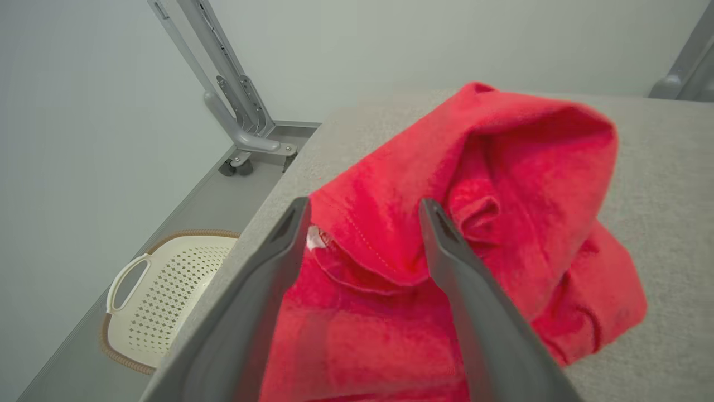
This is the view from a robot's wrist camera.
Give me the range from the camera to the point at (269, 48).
28.8 in
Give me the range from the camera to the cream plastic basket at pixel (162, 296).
21.6 in
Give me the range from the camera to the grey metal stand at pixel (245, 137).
33.0 in
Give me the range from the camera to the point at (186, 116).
27.5 in
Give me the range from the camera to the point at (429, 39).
22.4 in
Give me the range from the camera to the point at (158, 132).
25.1 in
